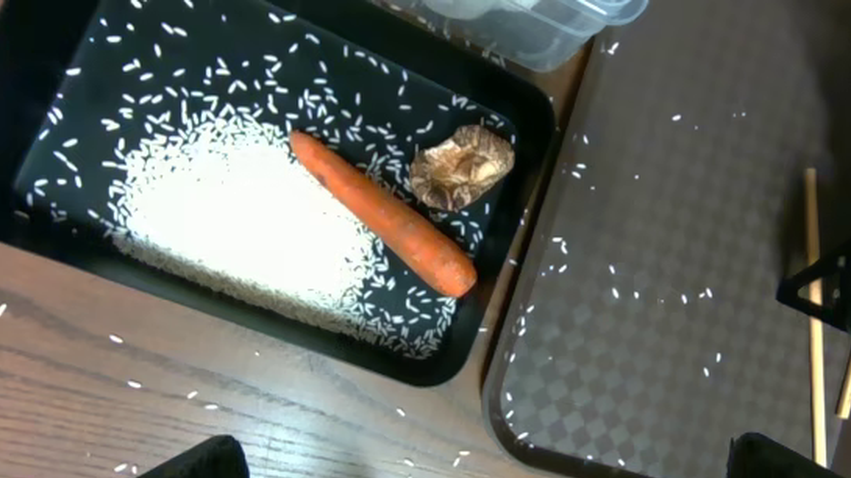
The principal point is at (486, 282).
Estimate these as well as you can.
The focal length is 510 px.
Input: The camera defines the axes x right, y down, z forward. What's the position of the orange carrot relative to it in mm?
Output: (-33, -17, 293)
